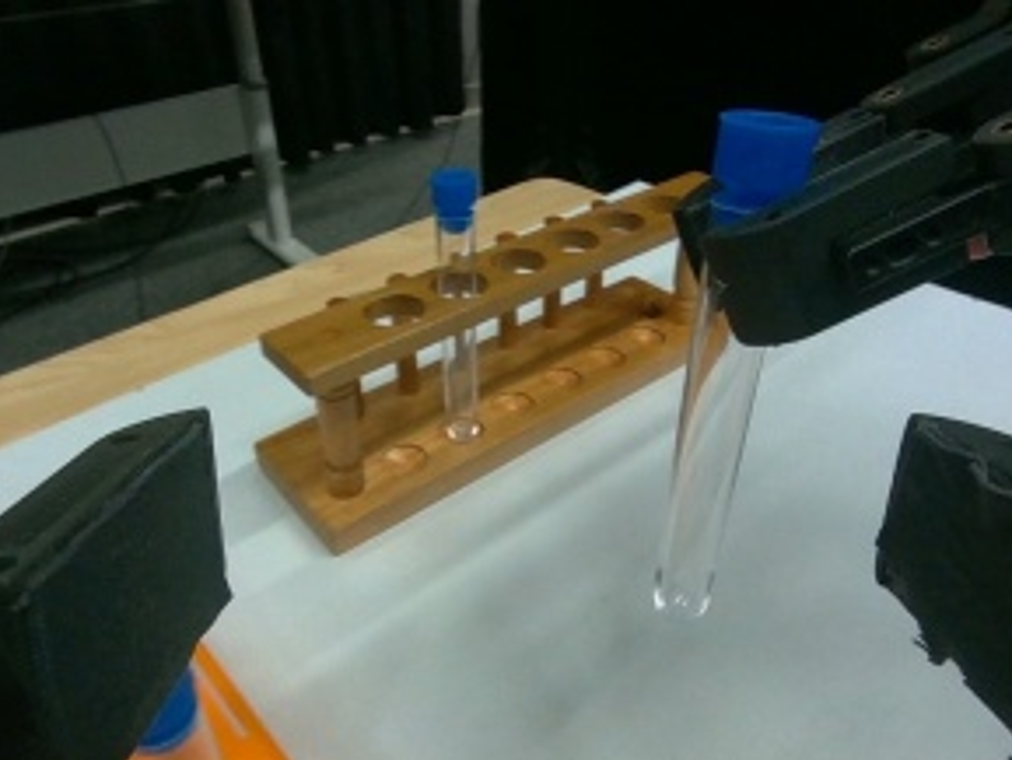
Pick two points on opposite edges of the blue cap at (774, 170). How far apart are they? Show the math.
Actual size ≈ 1.6 cm
Edges: (717, 163), (807, 175)
Size in the image = √((807 − 717)² + (175 − 163)²) = 91 px
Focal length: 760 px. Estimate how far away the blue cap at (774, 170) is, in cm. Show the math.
Depth = focal length × actual size ÷ size in the image = 760 × 1.6 ÷ 91 = 13.4 cm
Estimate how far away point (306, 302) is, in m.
0.493
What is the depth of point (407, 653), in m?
0.263
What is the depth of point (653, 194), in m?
0.358
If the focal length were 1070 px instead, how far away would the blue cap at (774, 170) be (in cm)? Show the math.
Depth = focal length × actual size ÷ size in the image = 1070 × 1.6 ÷ 91 = 18.8 cm
